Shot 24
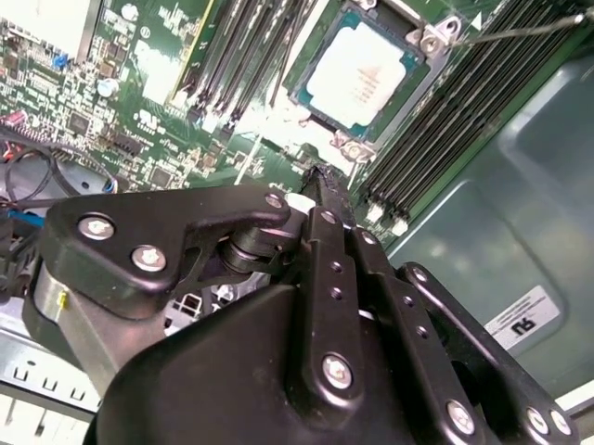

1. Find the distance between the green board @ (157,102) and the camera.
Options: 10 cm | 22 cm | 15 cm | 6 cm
22 cm
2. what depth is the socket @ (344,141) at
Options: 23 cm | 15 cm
23 cm
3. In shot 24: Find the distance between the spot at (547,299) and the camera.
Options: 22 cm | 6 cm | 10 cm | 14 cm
14 cm
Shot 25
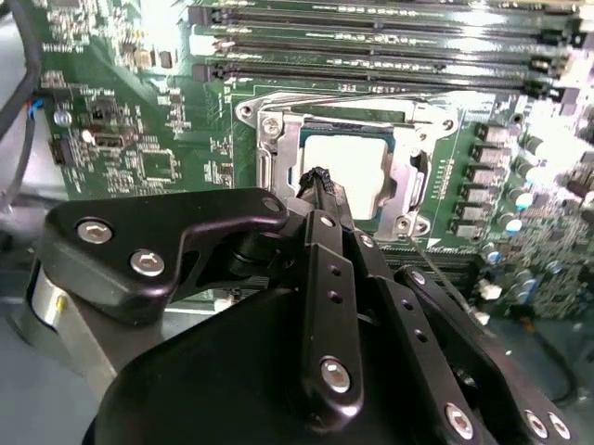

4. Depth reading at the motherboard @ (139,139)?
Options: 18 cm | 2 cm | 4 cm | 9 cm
18 cm
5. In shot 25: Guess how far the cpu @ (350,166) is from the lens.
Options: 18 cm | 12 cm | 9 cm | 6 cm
18 cm
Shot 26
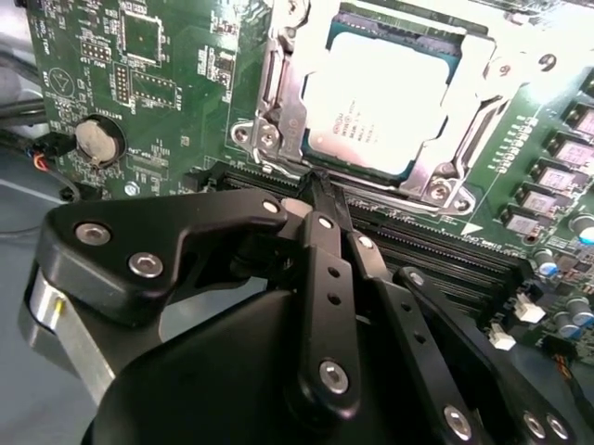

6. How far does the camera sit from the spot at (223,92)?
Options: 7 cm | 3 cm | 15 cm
15 cm
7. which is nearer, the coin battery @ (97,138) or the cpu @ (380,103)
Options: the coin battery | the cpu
the cpu
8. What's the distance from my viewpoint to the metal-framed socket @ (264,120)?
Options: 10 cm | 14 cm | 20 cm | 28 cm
14 cm
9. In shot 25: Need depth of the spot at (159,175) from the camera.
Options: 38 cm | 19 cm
19 cm
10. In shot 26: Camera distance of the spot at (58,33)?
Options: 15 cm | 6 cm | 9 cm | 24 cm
15 cm
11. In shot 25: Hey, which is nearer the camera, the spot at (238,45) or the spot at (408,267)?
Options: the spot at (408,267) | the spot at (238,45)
the spot at (408,267)
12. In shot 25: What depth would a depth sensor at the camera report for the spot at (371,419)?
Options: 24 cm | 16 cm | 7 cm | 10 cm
7 cm
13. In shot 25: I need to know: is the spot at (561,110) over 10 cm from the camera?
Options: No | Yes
Yes
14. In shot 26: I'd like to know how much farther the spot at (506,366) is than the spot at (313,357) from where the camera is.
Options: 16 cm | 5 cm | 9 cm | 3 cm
3 cm
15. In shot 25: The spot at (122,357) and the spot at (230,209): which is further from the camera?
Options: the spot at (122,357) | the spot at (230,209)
the spot at (230,209)
